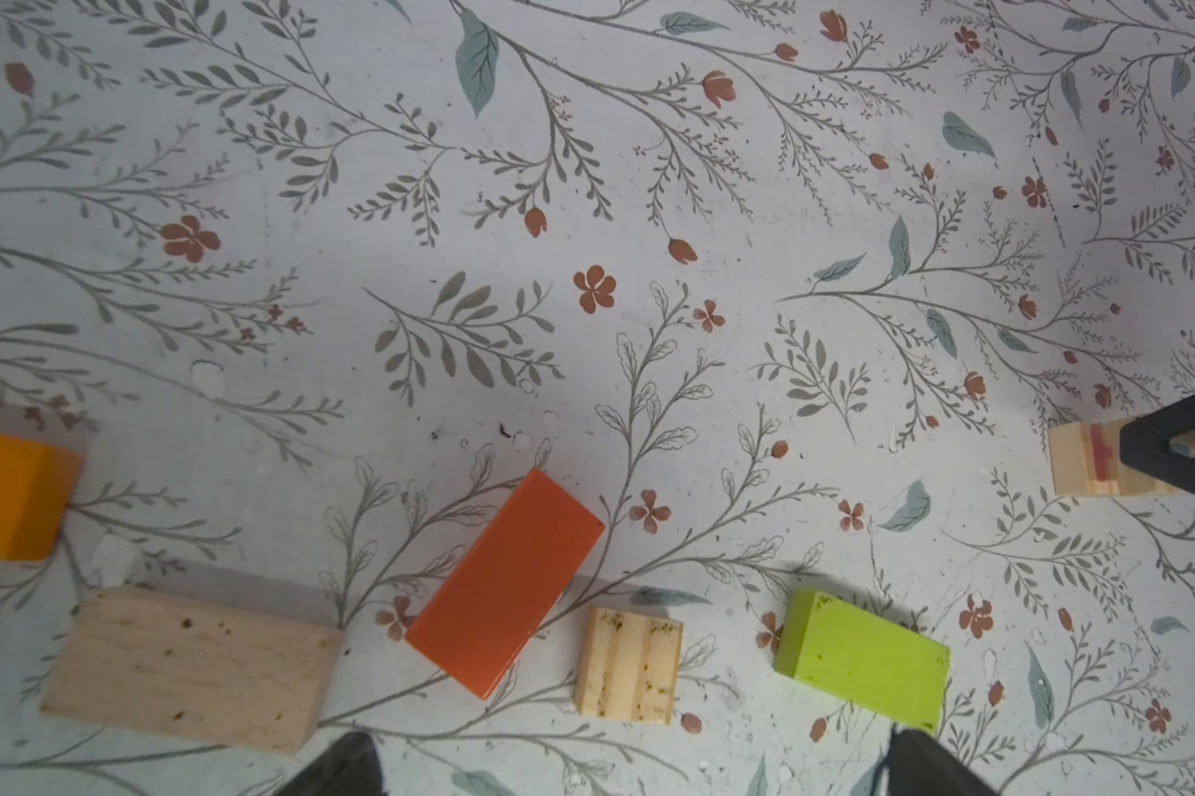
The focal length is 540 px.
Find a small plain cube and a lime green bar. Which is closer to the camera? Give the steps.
Small plain cube: at (630, 675), depth ≈ 16.9 cm
Lime green bar: at (863, 657), depth ≈ 19.1 cm
Compare the depths: 16.9 < 19.1
Answer: small plain cube
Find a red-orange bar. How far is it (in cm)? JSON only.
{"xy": [508, 581], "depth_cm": 16.4}
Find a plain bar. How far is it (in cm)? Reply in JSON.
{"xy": [192, 667], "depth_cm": 14.0}
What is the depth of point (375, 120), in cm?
18.9
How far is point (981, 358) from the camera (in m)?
0.246
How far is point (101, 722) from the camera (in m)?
0.133
